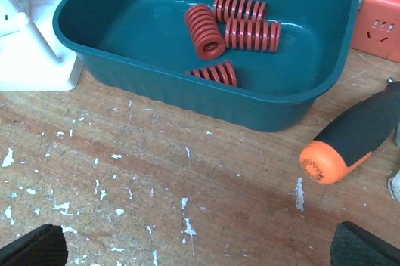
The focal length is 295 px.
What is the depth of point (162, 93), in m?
0.252
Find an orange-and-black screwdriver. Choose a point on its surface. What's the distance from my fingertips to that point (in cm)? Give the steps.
Where the fingertips would meet: at (198, 237), depth ≈ 9.6 cm
Orange-and-black screwdriver: at (364, 134), depth ≈ 21.1 cm
Forward = object depth - fingertip depth = 21.1 - 9.6 = 11.5 cm
Right of the fingertips ≈ 12.2 cm
Down from the fingertips ≈ -3.4 cm
Distance = sqrt(forward^2 + right^2 + down^2) = sqrt(11.5^2 + 12.2^2 + (-3.4)^2) = 17.1 cm
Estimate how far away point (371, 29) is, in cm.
26.9
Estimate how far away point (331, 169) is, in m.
0.202
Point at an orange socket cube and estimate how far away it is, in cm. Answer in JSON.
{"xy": [398, 9], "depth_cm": 24.3}
